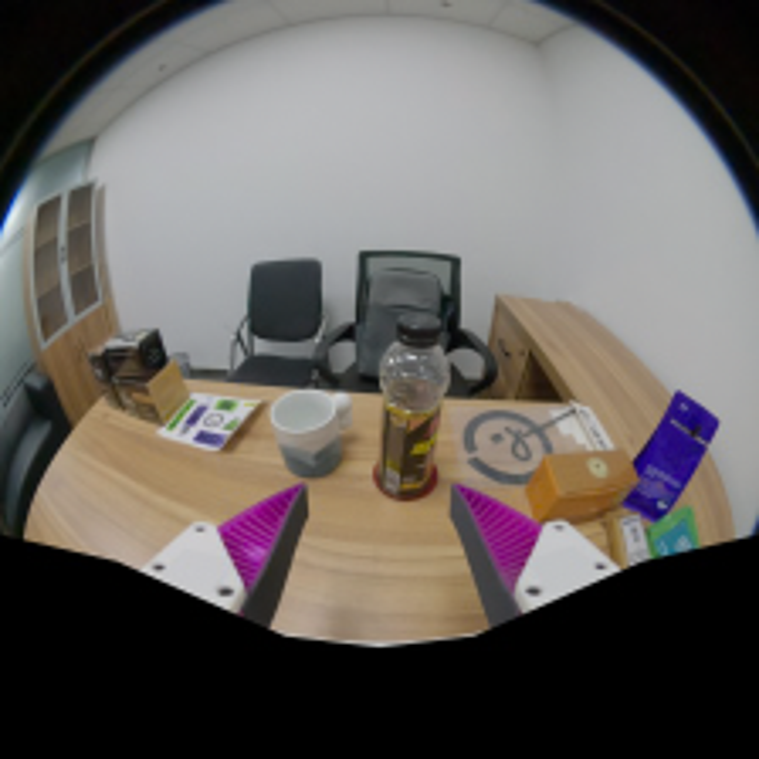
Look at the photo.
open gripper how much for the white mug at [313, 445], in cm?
7.6 cm
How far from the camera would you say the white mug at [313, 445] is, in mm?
352 mm
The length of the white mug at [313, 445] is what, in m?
0.117 m
